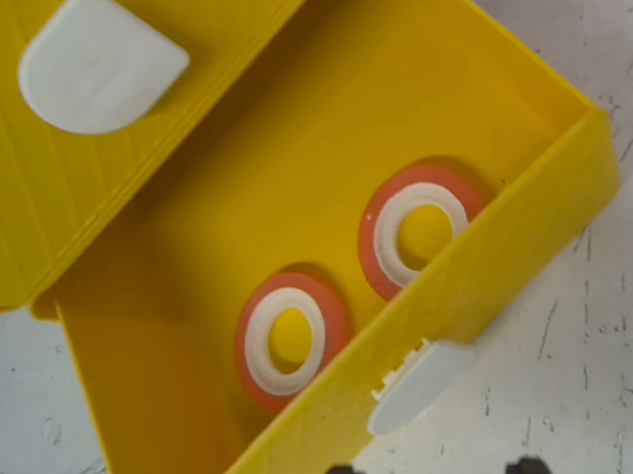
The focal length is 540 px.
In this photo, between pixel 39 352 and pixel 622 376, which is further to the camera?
pixel 39 352

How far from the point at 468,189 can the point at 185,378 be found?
140mm

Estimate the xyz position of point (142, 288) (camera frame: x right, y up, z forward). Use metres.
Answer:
(-0.075, -0.020, 0.272)

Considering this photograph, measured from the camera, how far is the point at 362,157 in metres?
0.24

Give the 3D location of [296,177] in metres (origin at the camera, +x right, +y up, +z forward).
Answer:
(-0.007, 0.027, 0.259)

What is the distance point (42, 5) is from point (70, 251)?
0.09 metres

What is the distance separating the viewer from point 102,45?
157 mm

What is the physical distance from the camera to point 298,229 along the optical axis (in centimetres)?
25.3

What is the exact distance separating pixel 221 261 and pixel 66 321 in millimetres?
67

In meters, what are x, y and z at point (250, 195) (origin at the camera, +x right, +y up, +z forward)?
(-0.029, 0.020, 0.271)

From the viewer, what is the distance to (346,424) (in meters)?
0.18

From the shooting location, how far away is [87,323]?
237 millimetres

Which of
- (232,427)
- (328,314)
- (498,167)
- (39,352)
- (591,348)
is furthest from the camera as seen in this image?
(39,352)

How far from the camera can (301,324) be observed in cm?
23.6

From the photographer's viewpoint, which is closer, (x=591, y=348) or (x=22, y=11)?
(x=22, y=11)

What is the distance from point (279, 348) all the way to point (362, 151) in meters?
0.09

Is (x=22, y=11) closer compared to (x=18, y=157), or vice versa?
(x=22, y=11)

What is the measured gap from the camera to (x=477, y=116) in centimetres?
21.4

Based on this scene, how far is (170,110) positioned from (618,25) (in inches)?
6.70

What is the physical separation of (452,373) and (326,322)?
65 mm

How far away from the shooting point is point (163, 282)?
0.925 feet

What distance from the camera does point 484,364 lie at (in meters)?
0.19

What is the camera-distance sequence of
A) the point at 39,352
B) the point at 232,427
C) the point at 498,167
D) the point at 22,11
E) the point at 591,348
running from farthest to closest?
1. the point at 39,352
2. the point at 232,427
3. the point at 498,167
4. the point at 591,348
5. the point at 22,11
